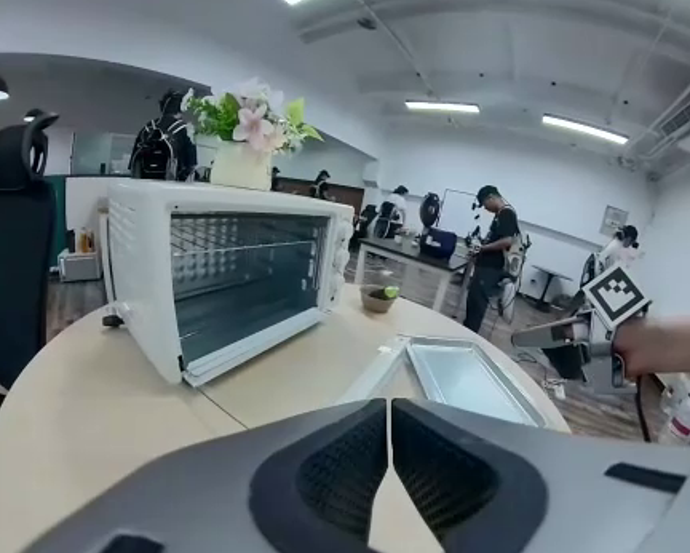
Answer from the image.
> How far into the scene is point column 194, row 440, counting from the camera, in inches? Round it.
10 inches
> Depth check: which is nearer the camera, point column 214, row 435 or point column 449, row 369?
Point column 214, row 435
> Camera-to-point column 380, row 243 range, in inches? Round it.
76 inches
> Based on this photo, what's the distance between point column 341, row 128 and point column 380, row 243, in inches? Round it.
131 inches
